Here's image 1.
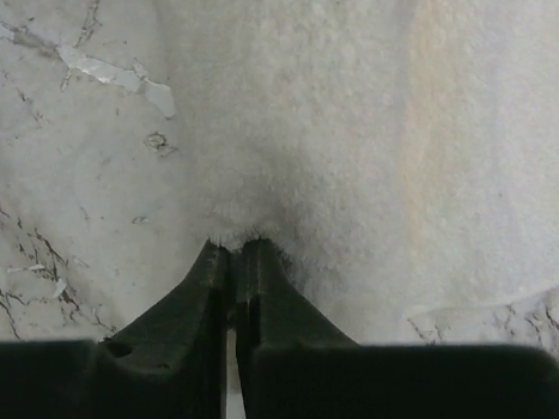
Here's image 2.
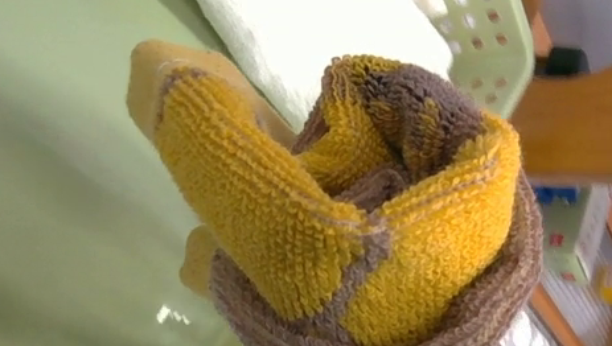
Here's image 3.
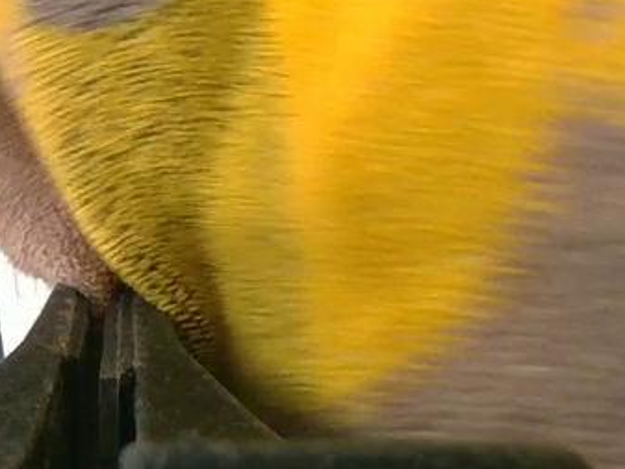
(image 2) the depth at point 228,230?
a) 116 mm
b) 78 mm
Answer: b
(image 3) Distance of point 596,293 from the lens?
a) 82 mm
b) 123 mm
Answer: a
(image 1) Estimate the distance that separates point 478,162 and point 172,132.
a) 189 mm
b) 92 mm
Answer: b
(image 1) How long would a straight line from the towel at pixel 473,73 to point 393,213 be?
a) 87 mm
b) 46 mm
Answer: b
